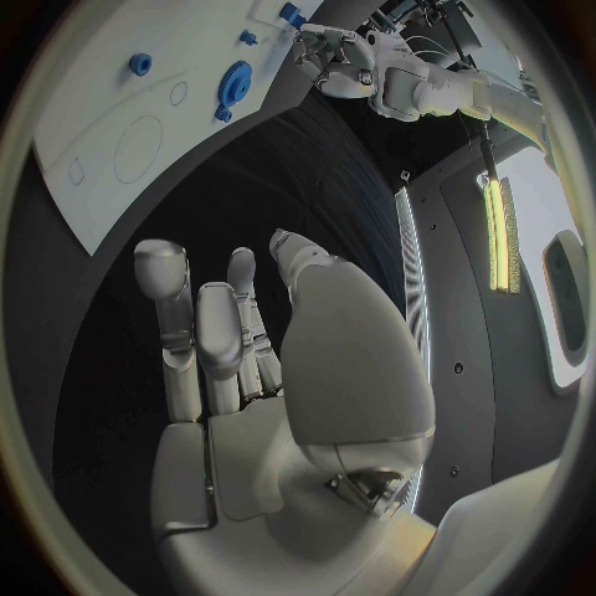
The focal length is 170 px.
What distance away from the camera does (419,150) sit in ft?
5.99

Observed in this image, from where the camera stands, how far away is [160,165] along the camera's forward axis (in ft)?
0.50

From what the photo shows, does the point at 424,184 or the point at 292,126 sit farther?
the point at 424,184

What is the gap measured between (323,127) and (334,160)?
0.42 meters

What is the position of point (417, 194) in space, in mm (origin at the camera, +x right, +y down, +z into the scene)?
(1919, -1275, 1971)

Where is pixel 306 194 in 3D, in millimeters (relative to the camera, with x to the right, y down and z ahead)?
(74, -465, 872)

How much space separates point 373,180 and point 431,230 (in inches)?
34.48

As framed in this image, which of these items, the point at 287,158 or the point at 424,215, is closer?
the point at 287,158

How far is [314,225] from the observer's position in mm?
858

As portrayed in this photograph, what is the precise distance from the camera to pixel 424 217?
1716 millimetres

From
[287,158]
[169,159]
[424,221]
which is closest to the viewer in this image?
[169,159]

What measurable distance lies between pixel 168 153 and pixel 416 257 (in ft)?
7.12

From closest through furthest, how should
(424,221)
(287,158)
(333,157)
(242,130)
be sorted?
(242,130) < (287,158) < (333,157) < (424,221)

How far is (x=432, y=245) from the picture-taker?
1468 mm

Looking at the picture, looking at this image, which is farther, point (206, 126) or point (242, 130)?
point (242, 130)

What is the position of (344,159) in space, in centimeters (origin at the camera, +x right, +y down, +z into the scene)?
(50.1, -107.7, 137.8)

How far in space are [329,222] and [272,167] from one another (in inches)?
16.40

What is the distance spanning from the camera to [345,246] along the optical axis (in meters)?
1.00

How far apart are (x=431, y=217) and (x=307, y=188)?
1.83m

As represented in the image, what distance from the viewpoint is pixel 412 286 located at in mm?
1453

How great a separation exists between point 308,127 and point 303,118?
3.88 inches

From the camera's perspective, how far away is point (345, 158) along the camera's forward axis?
1407mm

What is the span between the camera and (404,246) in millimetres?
1735
